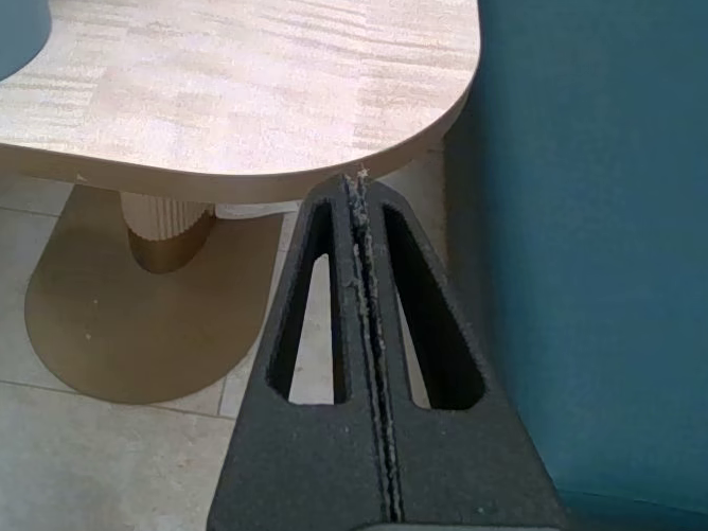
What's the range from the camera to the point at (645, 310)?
around 63.7 centimetres
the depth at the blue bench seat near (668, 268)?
around 67.0 centimetres
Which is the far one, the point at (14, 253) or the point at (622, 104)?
the point at (14, 253)
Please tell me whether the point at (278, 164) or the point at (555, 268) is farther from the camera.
the point at (555, 268)
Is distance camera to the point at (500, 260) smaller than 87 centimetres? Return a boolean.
true
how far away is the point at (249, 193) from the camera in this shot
around 30.5 centimetres
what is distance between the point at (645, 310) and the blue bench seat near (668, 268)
around 6.0 centimetres
